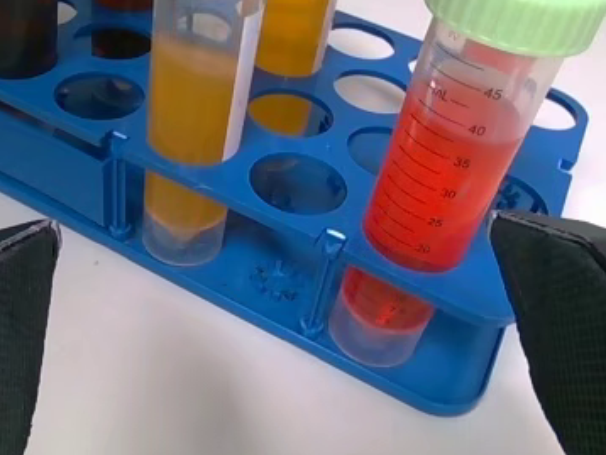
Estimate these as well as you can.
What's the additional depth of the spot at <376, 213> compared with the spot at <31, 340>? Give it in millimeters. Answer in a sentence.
Depth difference is 91 mm.
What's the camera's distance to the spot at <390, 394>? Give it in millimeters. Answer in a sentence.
It's roughly 202 mm from the lens.
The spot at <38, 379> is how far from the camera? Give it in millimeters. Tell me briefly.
Roughly 87 mm.
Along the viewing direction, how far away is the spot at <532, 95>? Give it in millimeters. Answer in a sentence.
I'd say 145 mm.
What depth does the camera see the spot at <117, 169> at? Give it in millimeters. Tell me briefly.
Looks like 206 mm.
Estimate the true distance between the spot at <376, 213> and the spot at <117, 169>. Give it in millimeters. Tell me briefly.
Roughly 84 mm in a straight line.
